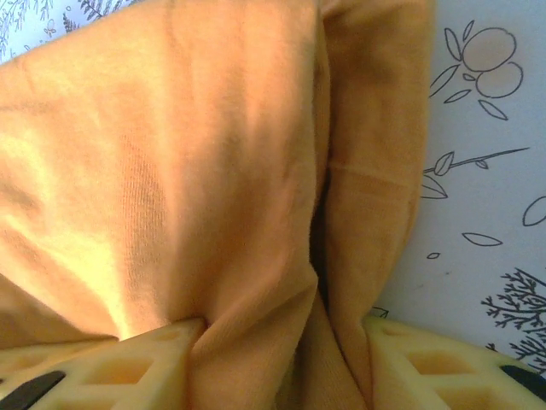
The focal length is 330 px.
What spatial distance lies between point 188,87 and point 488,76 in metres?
0.068

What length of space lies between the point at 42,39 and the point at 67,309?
0.595 feet

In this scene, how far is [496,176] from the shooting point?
74 millimetres

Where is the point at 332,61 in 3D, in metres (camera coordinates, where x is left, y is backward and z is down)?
(-0.015, -0.085, -0.037)

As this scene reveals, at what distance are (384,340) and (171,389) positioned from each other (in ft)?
0.150

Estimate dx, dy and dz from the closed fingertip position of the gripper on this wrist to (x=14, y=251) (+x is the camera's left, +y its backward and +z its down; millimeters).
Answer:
(79, -6, -22)

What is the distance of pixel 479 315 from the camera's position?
77mm

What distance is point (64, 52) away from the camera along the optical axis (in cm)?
8.1

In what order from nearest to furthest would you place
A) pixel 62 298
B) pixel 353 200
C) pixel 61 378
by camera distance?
1. pixel 61 378
2. pixel 353 200
3. pixel 62 298

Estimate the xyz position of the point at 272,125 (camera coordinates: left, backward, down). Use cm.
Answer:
(0.1, -7.0, -1.7)

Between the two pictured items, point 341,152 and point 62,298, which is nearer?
point 341,152

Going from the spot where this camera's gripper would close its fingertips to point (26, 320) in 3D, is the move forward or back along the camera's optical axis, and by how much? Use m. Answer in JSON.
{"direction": "forward", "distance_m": 0.021}

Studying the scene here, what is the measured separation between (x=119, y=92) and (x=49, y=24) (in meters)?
0.171

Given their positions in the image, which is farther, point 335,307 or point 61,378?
point 335,307

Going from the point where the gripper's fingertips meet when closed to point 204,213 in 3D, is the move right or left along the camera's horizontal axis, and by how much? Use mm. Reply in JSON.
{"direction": "left", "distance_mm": 18}

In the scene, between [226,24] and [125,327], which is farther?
[125,327]

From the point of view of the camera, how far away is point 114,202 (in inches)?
3.32

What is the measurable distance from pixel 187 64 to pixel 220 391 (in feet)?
0.238

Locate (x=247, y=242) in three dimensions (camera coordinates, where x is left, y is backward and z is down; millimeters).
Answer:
(7, -79, 9)

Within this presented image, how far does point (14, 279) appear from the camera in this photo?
104 millimetres

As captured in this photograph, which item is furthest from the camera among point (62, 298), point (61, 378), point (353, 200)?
point (62, 298)

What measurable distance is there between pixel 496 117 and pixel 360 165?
0.031 metres

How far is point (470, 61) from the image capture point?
0.251 feet

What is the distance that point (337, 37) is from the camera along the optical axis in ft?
0.275

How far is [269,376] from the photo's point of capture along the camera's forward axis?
7.2cm

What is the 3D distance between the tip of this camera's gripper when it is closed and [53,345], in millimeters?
84

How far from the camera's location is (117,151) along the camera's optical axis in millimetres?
82
